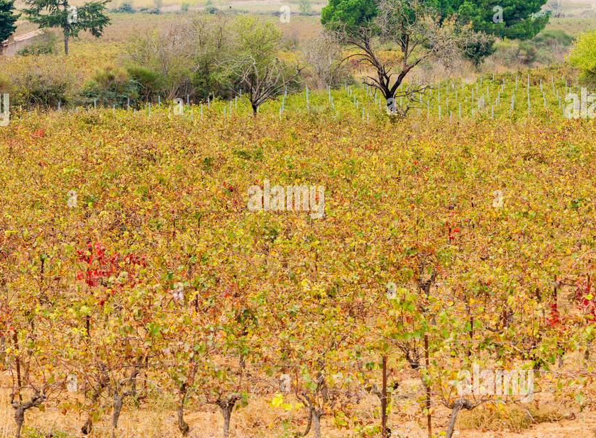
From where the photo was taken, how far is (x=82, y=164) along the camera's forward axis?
80.6ft

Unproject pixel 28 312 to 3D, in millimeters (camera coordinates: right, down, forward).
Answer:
(-3723, 1296, 12724)

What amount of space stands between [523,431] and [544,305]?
9.21 feet

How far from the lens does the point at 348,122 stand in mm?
37684

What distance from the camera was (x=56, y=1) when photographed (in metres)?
74.5

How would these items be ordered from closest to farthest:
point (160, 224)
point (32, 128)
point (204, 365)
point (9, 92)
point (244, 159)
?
1. point (204, 365)
2. point (160, 224)
3. point (244, 159)
4. point (32, 128)
5. point (9, 92)

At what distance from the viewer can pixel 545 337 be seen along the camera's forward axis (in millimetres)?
11223

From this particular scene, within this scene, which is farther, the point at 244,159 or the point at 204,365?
the point at 244,159

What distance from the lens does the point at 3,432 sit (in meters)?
11.2

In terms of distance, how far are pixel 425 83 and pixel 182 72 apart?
14.4 m

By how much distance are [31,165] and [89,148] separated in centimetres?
256

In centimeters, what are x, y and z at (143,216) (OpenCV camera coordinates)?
(-309, -5, 1856)

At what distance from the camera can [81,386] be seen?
13636 mm

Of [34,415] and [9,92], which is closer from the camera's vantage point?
[34,415]

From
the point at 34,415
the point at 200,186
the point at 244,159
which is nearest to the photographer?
the point at 34,415

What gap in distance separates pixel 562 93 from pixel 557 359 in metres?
39.3

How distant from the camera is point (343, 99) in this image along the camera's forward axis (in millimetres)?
51232

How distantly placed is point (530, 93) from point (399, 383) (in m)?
42.9

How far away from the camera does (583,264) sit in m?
14.2

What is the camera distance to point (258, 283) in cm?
1330

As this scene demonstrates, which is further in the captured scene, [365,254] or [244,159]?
[244,159]

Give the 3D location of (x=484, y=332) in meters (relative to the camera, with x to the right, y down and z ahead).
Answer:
(2.51, 1.52, 12.47)

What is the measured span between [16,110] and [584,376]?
36.0m
